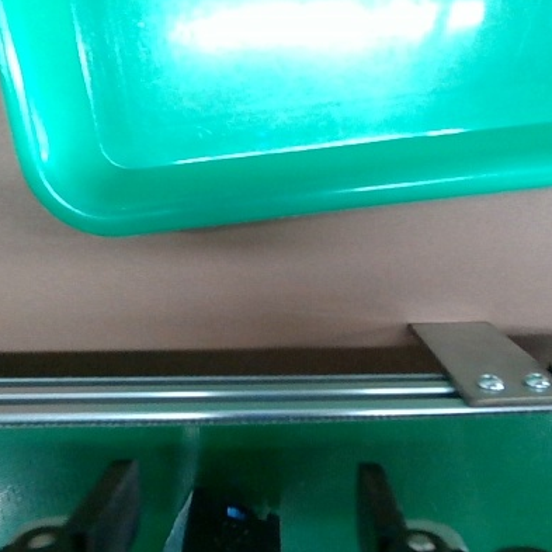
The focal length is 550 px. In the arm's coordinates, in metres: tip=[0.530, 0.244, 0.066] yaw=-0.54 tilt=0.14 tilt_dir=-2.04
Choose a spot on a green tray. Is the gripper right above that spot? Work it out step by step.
Green tray: at (188, 89)
Spot straight below the gripper: (251, 483)
Offset right in the image: about -0.022 m
Offset up in the image: about 0.121 m
Image right, in the arm's axes = (cos(yaw), sin(yaw)) = (cos(-0.54), sin(-0.54)) = (0.858, -0.514)
Image up, in the arm's axes = (-sin(yaw), cos(yaw)) = (0.514, 0.858)
Move = offset right * image right + offset up * image up = -0.022 * (0.858, -0.514) + 0.121 * (0.514, 0.858) = (0.043, 0.115) m
New position = tip + move = (0.530, 0.244) + (0.043, 0.115) = (0.573, 0.359) m
Length of the move = sqrt(0.043^2 + 0.115^2) = 0.123 m
Lined up (within 0.02 m)? 0.123 >= 0.02, so no
